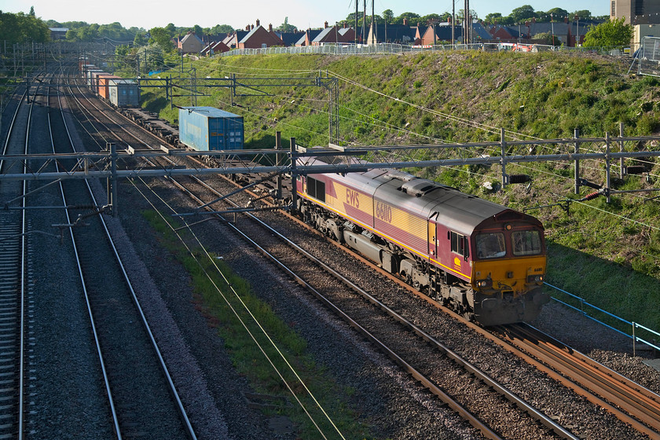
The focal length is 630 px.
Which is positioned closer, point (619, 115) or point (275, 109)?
point (619, 115)

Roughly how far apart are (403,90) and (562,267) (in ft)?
79.1

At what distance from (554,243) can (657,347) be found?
371 inches

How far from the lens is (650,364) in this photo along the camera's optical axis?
15977 mm

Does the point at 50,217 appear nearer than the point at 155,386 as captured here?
No

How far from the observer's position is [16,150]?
147 feet

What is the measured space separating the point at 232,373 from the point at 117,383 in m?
2.71

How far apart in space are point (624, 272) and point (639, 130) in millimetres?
8396

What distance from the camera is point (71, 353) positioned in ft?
52.3

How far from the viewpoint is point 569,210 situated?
25938 mm

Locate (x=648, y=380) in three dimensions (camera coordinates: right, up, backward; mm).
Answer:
(7677, -3872, -15203)

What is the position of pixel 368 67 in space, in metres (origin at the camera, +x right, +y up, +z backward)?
(3.27, 12.80, -53.12)

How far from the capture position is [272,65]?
73.9 metres

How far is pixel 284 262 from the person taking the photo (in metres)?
24.6

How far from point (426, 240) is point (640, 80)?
17.3m

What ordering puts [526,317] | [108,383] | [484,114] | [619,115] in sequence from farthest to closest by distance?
[484,114]
[619,115]
[526,317]
[108,383]

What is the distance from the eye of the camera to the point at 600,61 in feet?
112

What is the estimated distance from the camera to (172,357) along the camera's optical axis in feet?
52.7

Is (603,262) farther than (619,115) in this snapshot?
No

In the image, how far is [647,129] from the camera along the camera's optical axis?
26.8 metres

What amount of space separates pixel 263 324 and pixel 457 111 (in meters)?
23.8

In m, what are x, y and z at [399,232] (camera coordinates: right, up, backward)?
(2.38, -0.44, -21.59)

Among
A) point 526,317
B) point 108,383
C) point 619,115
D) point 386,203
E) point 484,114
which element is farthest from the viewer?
point 484,114
